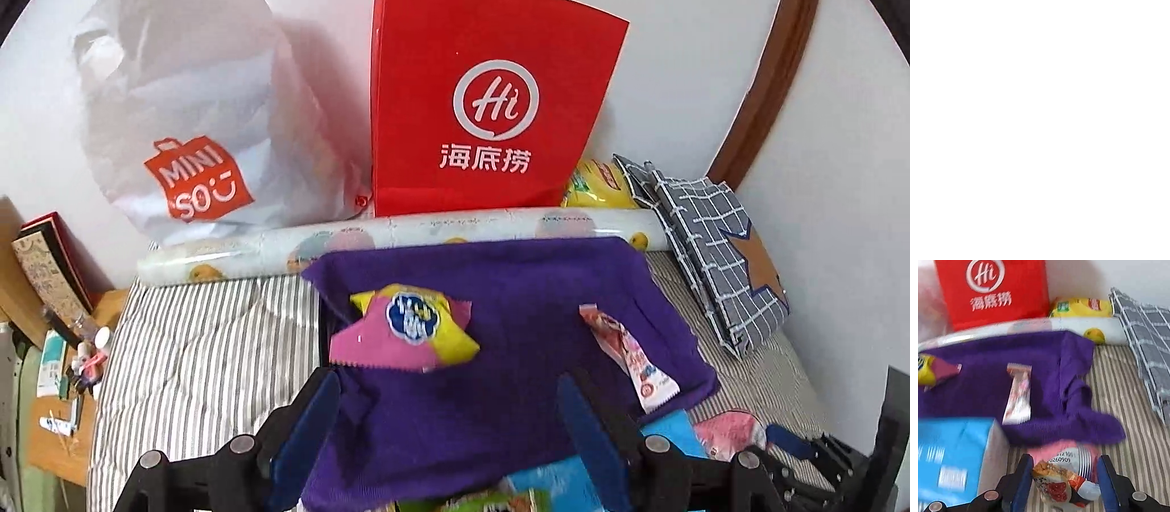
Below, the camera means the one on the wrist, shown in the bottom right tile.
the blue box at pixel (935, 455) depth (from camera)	0.139 m
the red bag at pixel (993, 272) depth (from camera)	0.320 m
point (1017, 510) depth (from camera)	0.070 m
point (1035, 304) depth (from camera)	0.360 m
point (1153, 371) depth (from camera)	0.219 m
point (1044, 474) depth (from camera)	0.104 m
